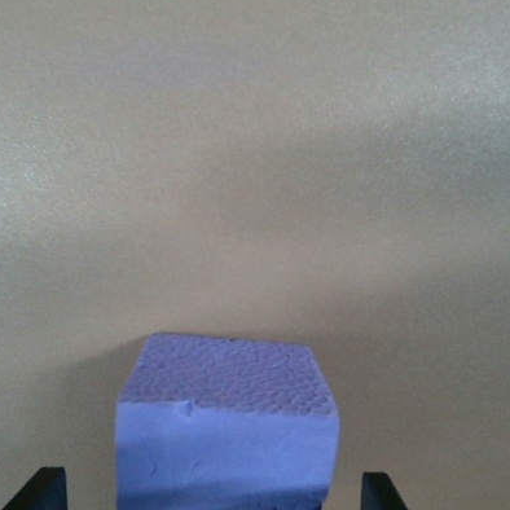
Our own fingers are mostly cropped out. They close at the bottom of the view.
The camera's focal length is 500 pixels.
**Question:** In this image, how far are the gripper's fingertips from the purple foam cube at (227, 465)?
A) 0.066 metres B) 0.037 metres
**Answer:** B

